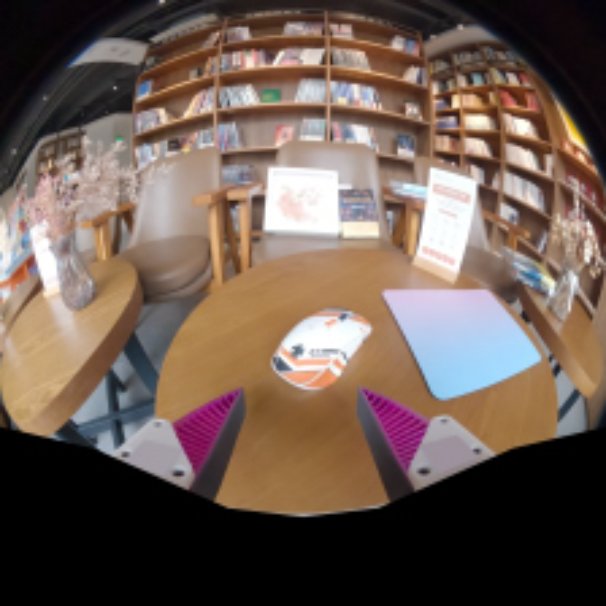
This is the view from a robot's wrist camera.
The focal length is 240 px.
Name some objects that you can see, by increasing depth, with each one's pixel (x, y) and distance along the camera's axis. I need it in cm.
- white orange computer mouse: [312, 355], 21.5 cm
- blue pink mouse pad: [463, 342], 26.7 cm
- white sign card: [450, 209], 36.3 cm
- beige leather chair: [480, 263], 75.5 cm
- book: [358, 209], 86.4 cm
- white sign card: [301, 201], 86.6 cm
- beige leather chair: [355, 166], 88.0 cm
- beige leather chair: [177, 236], 91.0 cm
- book: [404, 142], 150.3 cm
- book: [282, 131], 157.9 cm

